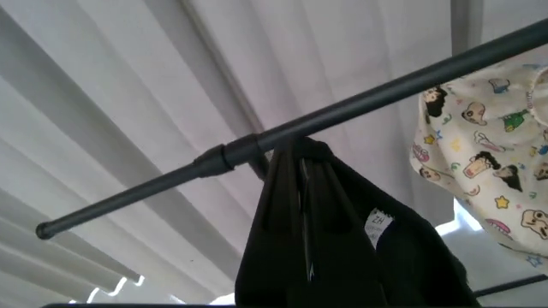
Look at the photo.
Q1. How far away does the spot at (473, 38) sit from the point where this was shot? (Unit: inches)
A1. around 25.8 in

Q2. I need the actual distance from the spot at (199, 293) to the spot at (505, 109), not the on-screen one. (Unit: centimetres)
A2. around 134.9 cm

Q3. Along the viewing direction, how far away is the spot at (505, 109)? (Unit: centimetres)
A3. around 39.2 cm

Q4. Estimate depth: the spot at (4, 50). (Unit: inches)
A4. around 22.4 in

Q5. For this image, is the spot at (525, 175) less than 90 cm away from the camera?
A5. yep

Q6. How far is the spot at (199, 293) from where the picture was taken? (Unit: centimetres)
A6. around 131.1 cm

